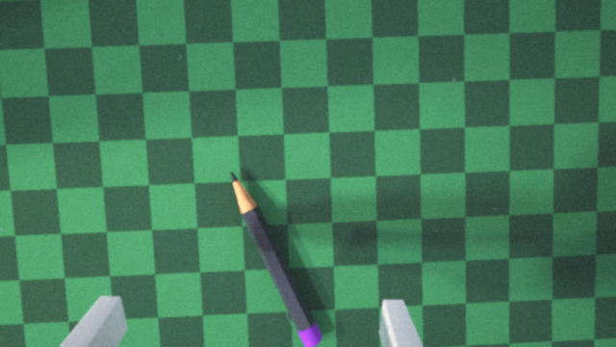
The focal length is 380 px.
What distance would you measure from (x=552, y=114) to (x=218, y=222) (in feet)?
0.606

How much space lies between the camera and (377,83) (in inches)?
7.68

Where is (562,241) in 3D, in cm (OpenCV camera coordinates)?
(13.7, 3.7, 20.3)

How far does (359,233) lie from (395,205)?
0.024 m

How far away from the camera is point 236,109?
0.195 meters

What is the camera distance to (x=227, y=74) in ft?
0.634

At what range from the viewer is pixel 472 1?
193mm

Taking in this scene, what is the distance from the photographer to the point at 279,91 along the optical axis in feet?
0.638

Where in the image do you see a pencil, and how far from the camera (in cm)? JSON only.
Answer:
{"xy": [277, 266], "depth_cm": 19.1}

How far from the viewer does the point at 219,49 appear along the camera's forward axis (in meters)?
0.192

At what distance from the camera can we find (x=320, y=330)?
0.670 ft

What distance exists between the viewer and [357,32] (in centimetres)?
19.3

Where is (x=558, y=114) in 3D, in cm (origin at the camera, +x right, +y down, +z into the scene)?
(13.2, -3.1, 19.8)

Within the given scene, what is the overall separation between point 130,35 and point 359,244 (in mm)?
160

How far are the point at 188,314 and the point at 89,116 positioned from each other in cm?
11.6
